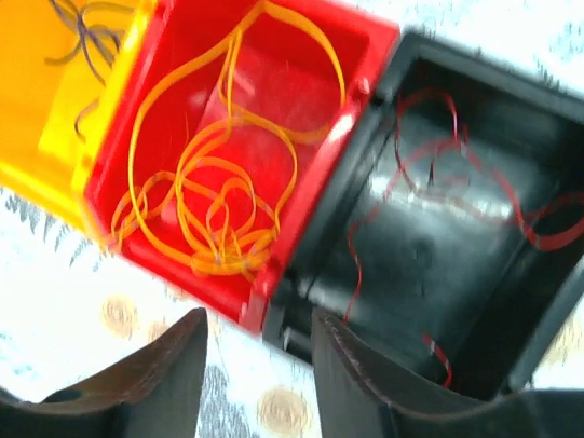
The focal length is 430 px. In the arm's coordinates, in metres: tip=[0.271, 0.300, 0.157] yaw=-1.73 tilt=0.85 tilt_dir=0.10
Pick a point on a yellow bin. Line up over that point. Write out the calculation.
Yellow bin: at (9, 105)
Where the gripper would land: (297, 294)
Offset right in the image ≈ -0.213 m
Offset up in the image ≈ 0.122 m
Image right, in the arm's axes = (cos(yaw), sin(yaw)) = (cos(-1.73), sin(-1.73)) = (-0.159, -0.987)
Image up, in the arm's axes = (-sin(yaw), cos(yaw)) = (0.987, -0.159)
Move = offset right × image right + offset up × image up = -0.213 × (-0.159, -0.987) + 0.122 × (0.987, -0.159) = (0.154, 0.191) m
New position = tip + move = (0.271, 0.300) + (0.154, 0.191) = (0.425, 0.491) m
Distance to move = √(0.154² + 0.191²) = 0.245 m
Lined up to begin with (within 0.02 m)? 0.245 ≥ 0.02, so no
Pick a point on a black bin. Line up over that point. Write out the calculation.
Black bin: at (452, 275)
Where the gripper would land: (297, 294)
Offset right in the image ≈ 0.082 m
Offset up in the image ≈ 0.006 m
Image right, in the arm's axes = (cos(yaw), sin(yaw)) = (cos(-1.73), sin(-1.73)) = (-0.159, -0.987)
Image up, in the arm's axes = (-sin(yaw), cos(yaw)) = (0.987, -0.159)
Move = offset right × image right + offset up × image up = 0.082 × (-0.159, -0.987) + 0.006 × (0.987, -0.159) = (-0.007, -0.082) m
New position = tip + move = (0.271, 0.300) + (-0.007, -0.082) = (0.264, 0.218) m
Distance to move = √((-0.007)² + (-0.082)²) = 0.082 m
Lined up to begin with (within 0.02 m)? 0.082 ≥ 0.02, so no
